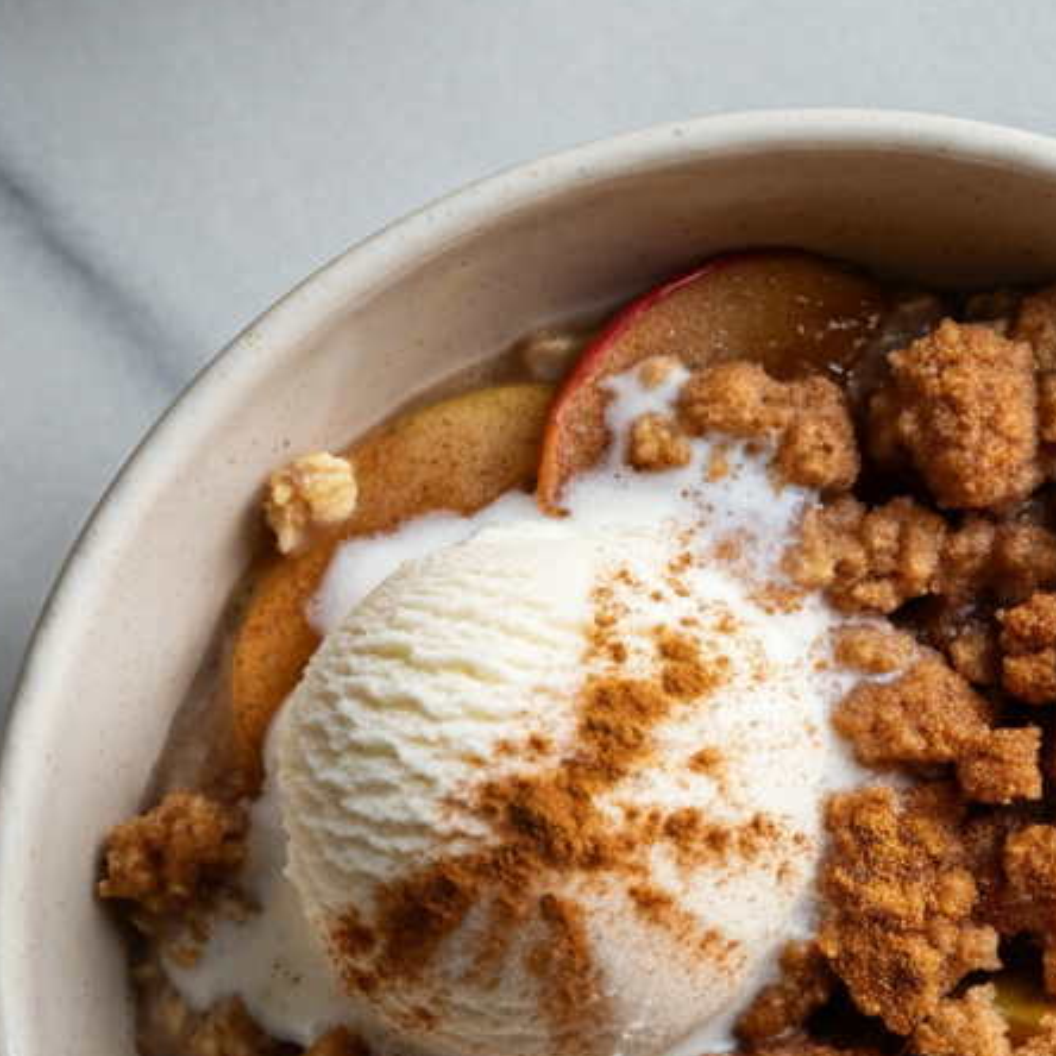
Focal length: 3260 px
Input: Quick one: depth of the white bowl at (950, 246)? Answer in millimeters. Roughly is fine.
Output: Looks like 302 mm.
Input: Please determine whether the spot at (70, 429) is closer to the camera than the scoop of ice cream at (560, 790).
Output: no
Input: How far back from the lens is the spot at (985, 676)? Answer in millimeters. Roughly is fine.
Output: 296 mm.
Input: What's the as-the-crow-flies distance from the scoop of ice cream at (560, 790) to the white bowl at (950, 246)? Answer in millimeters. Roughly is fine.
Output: roughly 65 mm
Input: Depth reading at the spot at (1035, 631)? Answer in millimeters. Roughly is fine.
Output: 290 mm or so.
